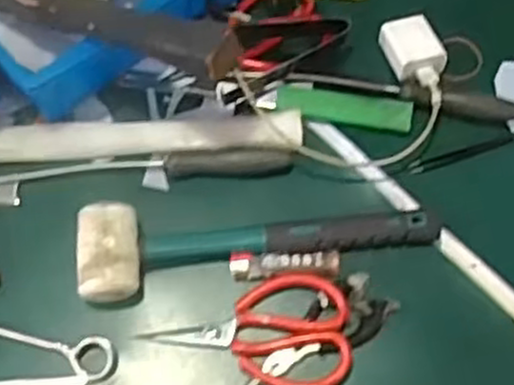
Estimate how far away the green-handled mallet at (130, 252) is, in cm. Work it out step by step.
Edges: (75, 243), (431, 243)
Physical span: about 28.8 cm
Span in pixels = 431 - 75 = 356 px
Focal length: about 750 px
Distance from the camera = focal length * physical span / span in pixels = 750 * 28.8 / 356 = 60.7 cm
